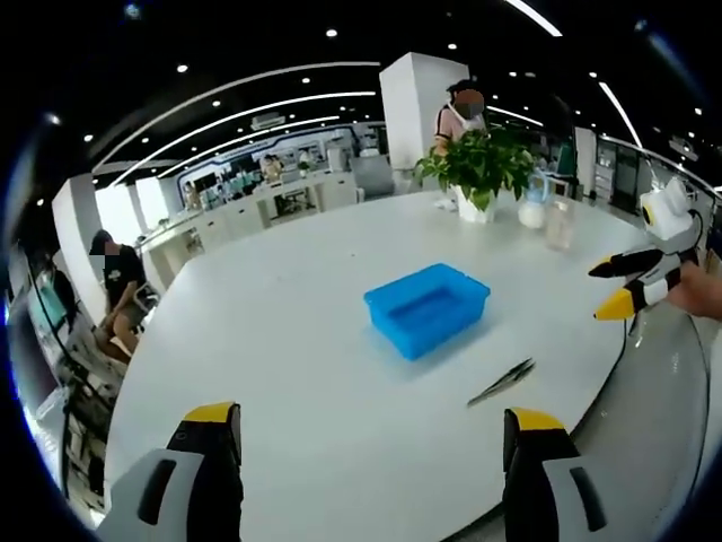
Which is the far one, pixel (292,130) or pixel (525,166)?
pixel (292,130)
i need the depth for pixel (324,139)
4.71 m
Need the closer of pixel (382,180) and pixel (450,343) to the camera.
pixel (450,343)
